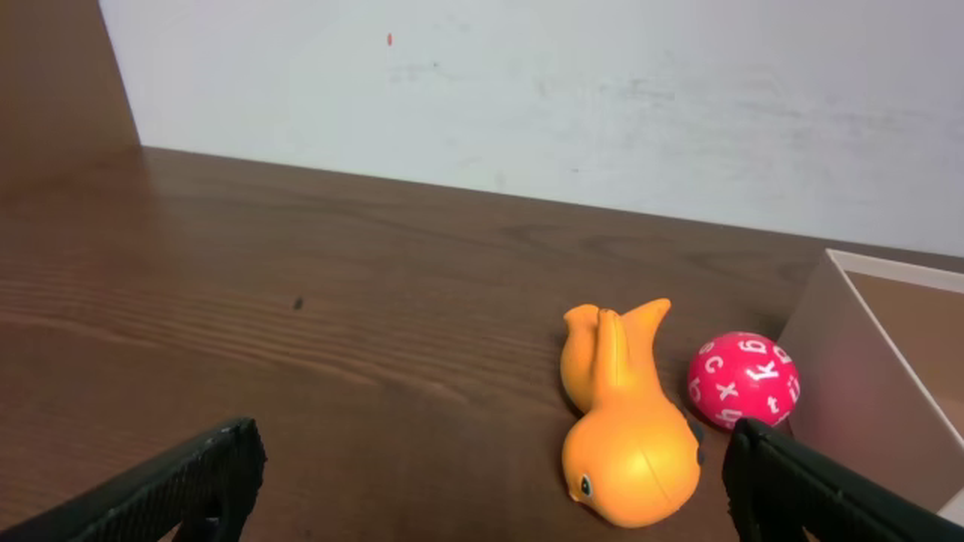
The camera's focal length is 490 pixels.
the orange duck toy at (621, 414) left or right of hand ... right
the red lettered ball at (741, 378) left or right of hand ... right
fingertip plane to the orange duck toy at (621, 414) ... 12.4 centimeters
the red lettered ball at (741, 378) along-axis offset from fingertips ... 17.3 centimeters
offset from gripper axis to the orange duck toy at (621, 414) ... right: 7.1 centimeters; down: 10.5 centimeters
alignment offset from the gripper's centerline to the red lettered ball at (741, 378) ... right: 16.0 centimeters; down: 12.1 centimeters
